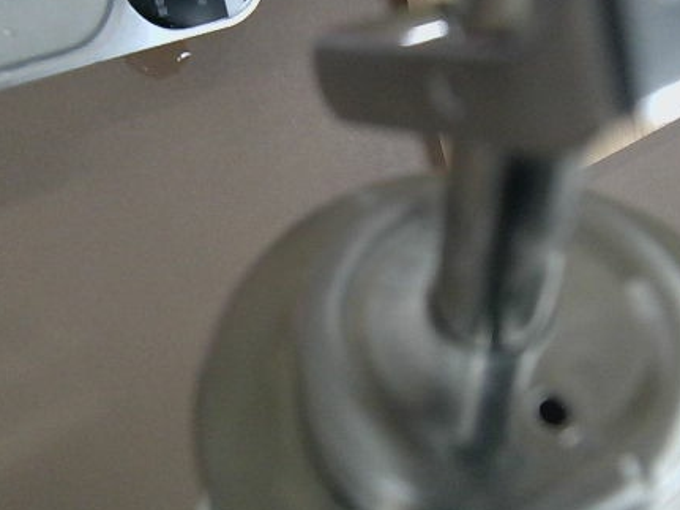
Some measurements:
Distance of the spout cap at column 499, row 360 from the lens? 12.5 centimeters
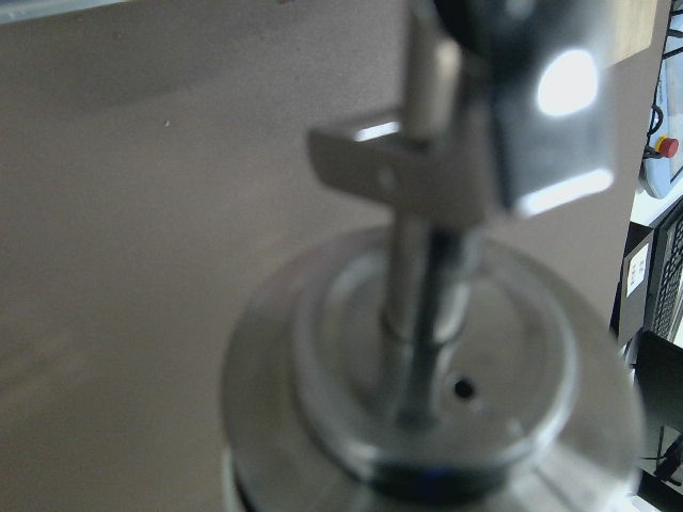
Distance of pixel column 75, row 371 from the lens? 25.6 centimeters
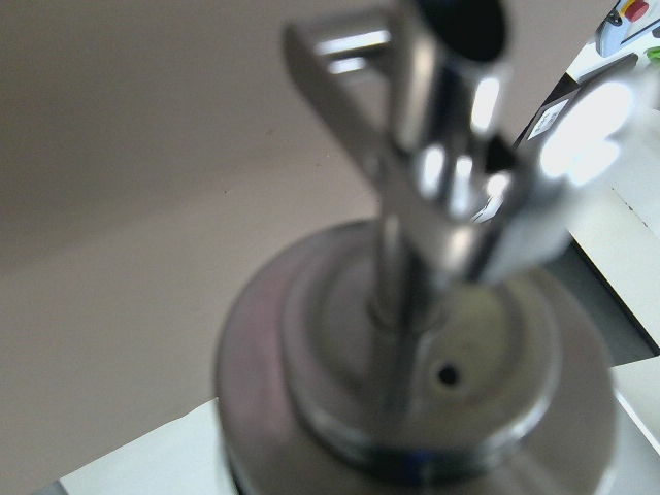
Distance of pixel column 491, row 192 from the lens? 10.7 centimeters
